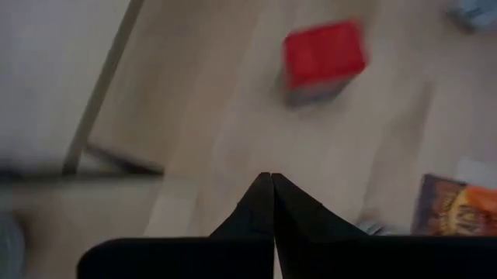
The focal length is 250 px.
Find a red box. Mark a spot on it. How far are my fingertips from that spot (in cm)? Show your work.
Where the fingertips would meet: at (273, 185), depth ~ 11.0 cm
Red box: at (324, 57), depth ~ 20.4 cm
Ahead = object depth - fingertip depth = 20.4 - 11.0 = 9.4 cm
Right of the fingertips ~ 5.1 cm
Down from the fingertips ~ -8.8 cm
Distance = sqrt(ahead**2 + right**2 + down**2) = sqrt(9.4**2 + 5.1**2 + (-8.8)**2) = 13.8 cm
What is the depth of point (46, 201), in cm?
28.4
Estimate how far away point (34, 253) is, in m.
0.277
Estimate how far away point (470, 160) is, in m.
0.268
